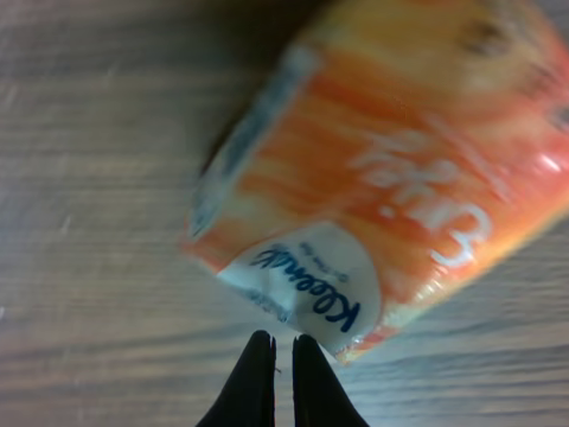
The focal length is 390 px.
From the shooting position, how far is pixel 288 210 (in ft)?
0.279

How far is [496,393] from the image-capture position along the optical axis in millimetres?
133

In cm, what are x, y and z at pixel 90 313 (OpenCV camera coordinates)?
(-6.8, 3.5, 13.5)

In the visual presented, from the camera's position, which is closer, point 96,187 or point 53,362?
point 96,187

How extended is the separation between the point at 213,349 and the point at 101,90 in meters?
0.092

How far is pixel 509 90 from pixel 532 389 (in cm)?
11.1

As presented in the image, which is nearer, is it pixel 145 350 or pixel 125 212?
pixel 125 212

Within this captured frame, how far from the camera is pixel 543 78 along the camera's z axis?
0.234 feet

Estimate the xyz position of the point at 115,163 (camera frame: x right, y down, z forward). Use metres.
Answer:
(-0.045, -0.013, 0.103)

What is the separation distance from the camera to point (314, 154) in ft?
0.265

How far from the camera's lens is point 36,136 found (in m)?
0.101

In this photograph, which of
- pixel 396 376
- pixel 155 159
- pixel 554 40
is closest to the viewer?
pixel 554 40

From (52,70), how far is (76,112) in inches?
0.41

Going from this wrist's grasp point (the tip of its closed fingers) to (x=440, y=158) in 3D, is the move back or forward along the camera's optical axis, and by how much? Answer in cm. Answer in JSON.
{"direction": "back", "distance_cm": 2.0}

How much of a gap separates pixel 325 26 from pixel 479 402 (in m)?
0.137

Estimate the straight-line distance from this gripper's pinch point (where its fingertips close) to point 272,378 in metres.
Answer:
0.024

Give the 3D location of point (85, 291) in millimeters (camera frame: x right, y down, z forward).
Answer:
(-66, 26, 130)

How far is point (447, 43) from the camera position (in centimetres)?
7.0

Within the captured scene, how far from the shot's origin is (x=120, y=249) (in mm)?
118

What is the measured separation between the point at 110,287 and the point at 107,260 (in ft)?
0.038

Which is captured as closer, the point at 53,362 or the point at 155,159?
the point at 155,159

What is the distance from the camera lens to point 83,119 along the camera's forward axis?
0.319 ft

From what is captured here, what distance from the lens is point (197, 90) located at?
9.0cm

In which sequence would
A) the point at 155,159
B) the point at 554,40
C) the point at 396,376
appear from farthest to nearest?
the point at 396,376
the point at 155,159
the point at 554,40

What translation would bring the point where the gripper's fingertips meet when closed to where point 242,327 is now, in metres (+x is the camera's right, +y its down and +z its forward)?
(-0.016, 0.004, 0.035)

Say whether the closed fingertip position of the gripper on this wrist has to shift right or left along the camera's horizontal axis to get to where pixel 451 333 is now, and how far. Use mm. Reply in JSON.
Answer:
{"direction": "right", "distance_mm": 51}

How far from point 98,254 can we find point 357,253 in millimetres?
82
